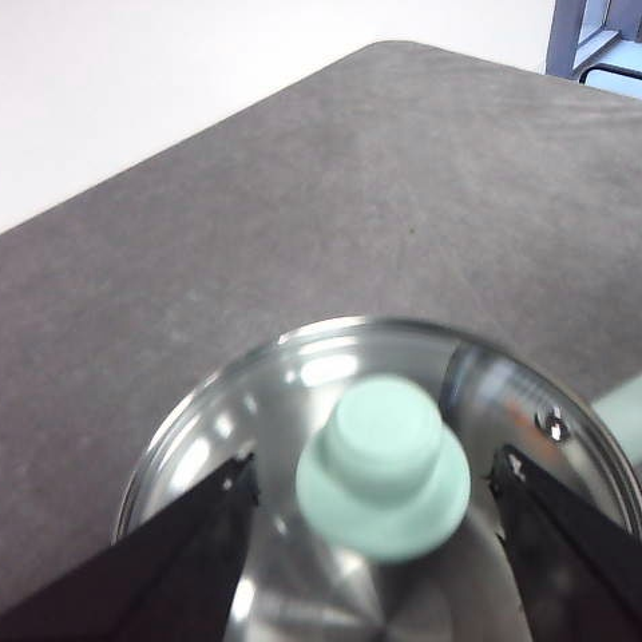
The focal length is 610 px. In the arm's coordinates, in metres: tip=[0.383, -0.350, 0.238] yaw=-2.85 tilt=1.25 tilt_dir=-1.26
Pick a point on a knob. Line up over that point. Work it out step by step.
Knob: pixel (383, 464)
Spot straight below the gripper: (385, 551)
Offset right in the picture ≈ 0.001 m
Offset up in the picture ≈ 0.011 m
Picture right, in the arm's axes = (cos(yaw), sin(yaw)) = (cos(-2.85), sin(-2.85)) = (-0.958, -0.287)
Picture up, in the arm's axes = (-sin(yaw), cos(yaw)) = (0.287, -0.958)
Move = offset right × picture right + offset up × picture up = 0.001 × (-0.958, -0.287) + 0.011 × (0.287, -0.958) = (0.002, -0.011) m
Target = tip + move = (0.383, -0.350) + (0.002, -0.011) = (0.385, -0.361) m
Distance to move = √(0.002² + (-0.011)²) = 0.011 m
Lined up already (within 0.02 m)? 0.011 < 0.02, so yes
